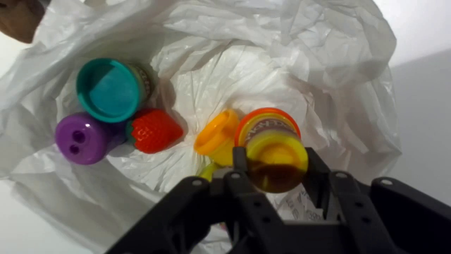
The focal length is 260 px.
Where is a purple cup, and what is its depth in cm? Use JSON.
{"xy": [81, 139], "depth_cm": 21.4}
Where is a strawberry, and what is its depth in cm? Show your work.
Location: (156, 131)
Edge pixels: (136, 148), (169, 115)
Apparent span = sqrt((169 - 136)^2 + (148 - 115)^2) = 47 px
True span: about 4.1 cm
Depth = focal length * true span / apparent span = 260 * 4.1 / 47 = 22.7 cm
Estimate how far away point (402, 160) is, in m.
0.257
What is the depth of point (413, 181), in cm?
26.3
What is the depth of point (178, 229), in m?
0.095
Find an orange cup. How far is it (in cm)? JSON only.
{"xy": [215, 132], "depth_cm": 20.2}
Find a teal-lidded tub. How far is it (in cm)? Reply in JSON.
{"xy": [111, 89], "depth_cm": 20.5}
